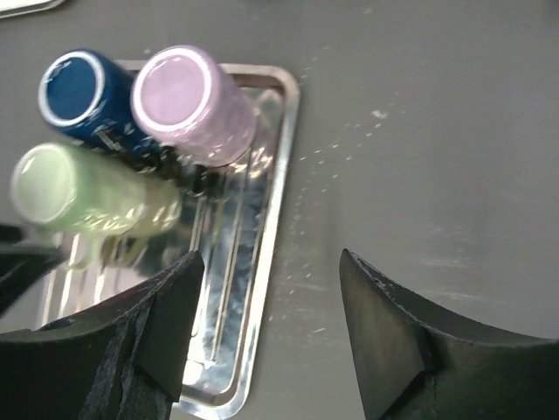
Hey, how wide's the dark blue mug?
A grasp on the dark blue mug requires a jaw opening of about 3.2 inches.
